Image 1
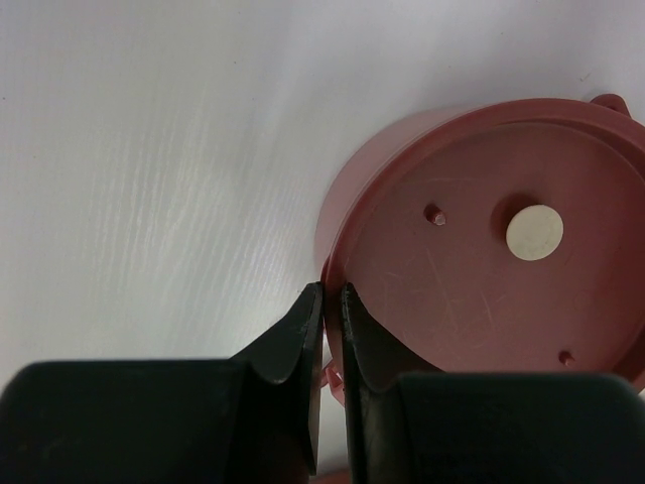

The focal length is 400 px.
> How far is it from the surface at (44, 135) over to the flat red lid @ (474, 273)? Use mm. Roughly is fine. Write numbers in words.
two hundred one millimetres
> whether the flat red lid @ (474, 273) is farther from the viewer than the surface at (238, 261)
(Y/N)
N
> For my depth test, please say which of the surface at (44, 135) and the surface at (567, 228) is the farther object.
the surface at (44, 135)
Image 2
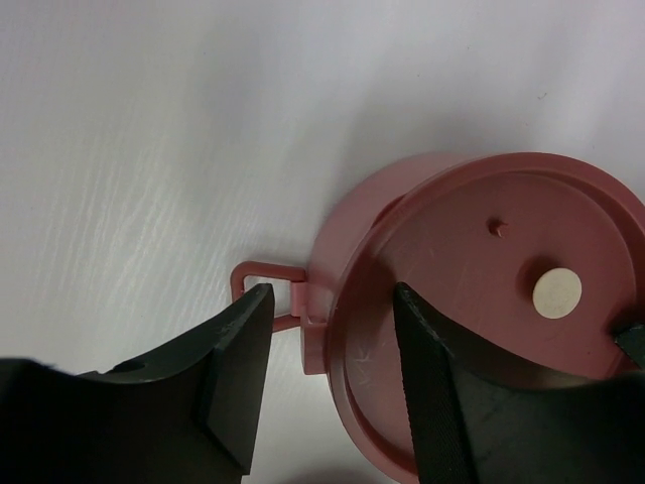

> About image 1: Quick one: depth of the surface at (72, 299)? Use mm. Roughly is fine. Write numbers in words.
two hundred five millimetres
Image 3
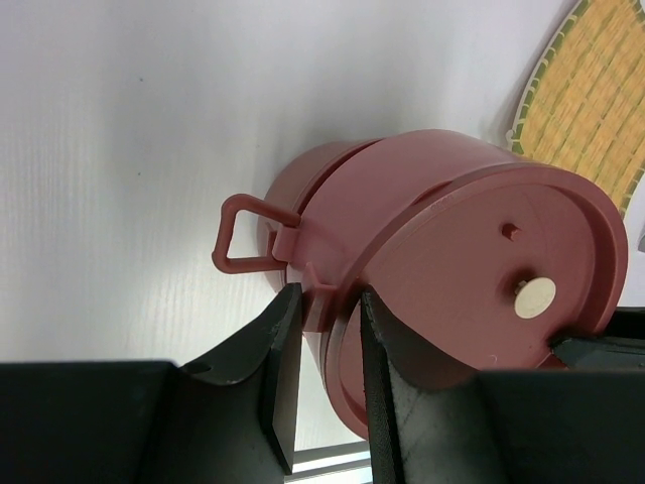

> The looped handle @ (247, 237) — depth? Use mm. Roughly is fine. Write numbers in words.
three hundred five millimetres
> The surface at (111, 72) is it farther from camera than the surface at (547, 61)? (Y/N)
N
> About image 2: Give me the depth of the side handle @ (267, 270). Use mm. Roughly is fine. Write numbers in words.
one hundred ninety-nine millimetres
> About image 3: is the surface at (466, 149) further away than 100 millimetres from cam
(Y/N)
Y
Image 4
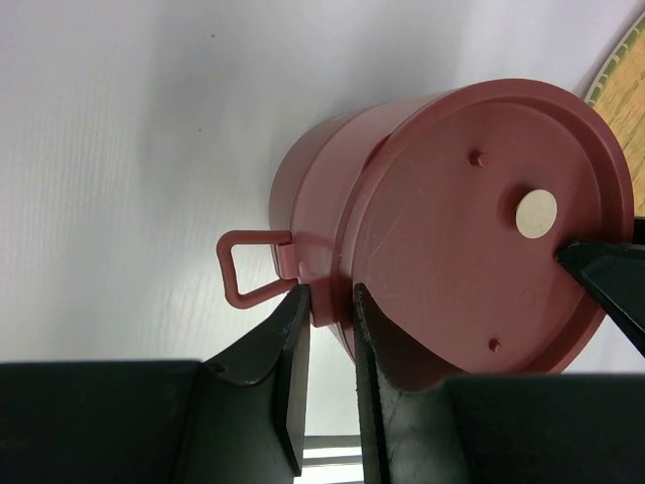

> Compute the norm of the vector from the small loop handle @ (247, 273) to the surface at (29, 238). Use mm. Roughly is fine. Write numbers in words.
one hundred forty-two millimetres
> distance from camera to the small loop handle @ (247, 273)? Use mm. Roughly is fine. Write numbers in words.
three hundred millimetres
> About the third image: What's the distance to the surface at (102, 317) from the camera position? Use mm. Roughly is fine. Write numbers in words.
two hundred seventy-nine millimetres
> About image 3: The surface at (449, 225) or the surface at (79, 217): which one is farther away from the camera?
the surface at (79, 217)
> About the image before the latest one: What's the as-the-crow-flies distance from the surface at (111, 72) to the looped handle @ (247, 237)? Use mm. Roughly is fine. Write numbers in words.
one hundred forty-one millimetres
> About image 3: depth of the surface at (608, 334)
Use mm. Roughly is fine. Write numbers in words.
two hundred eleven millimetres
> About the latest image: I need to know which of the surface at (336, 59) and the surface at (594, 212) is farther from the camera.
the surface at (336, 59)
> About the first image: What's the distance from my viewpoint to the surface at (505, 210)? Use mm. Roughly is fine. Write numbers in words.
one hundred forty-four millimetres
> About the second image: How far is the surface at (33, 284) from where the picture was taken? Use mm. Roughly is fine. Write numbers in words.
one hundred eighty-four millimetres
